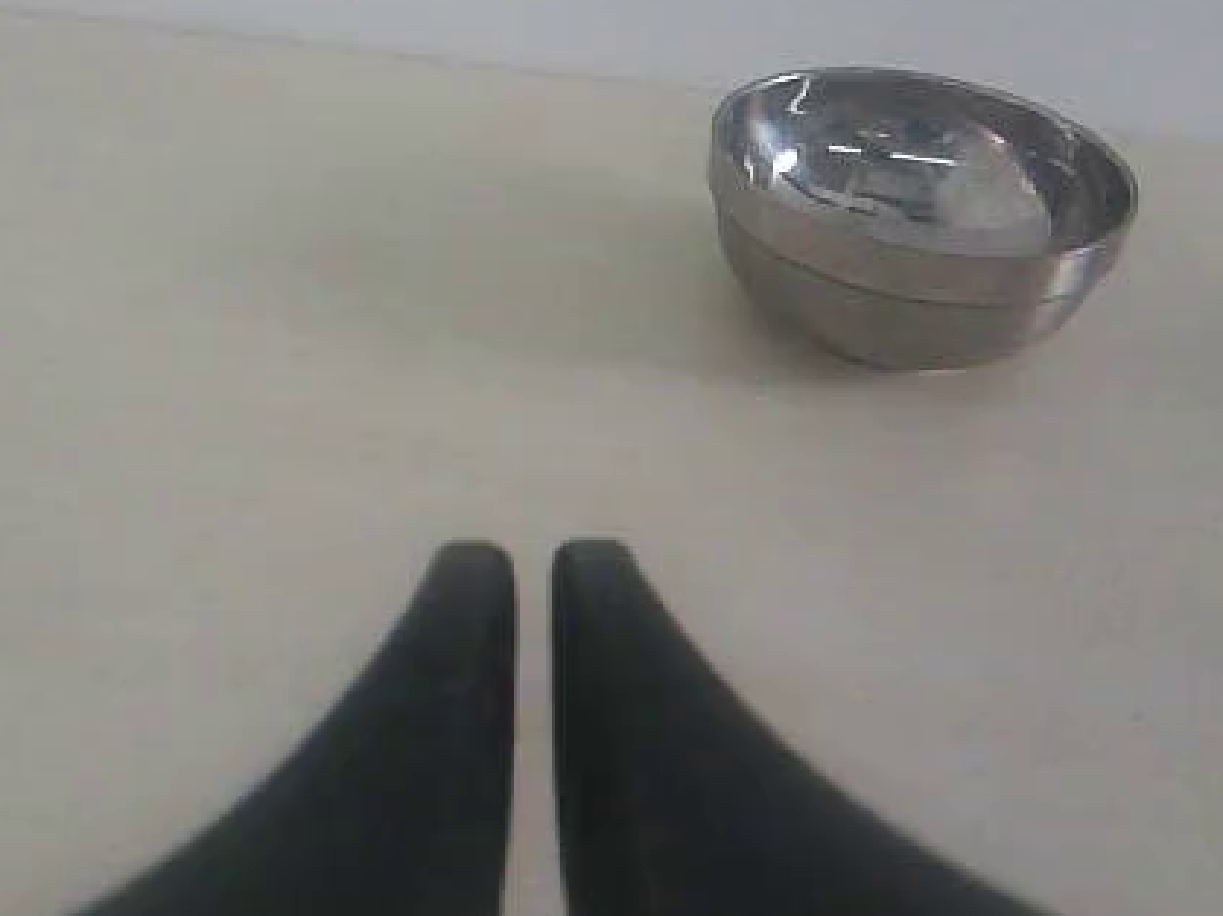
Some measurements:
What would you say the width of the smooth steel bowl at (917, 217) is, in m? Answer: 0.123 meters
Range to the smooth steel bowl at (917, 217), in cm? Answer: 50.7 centimeters
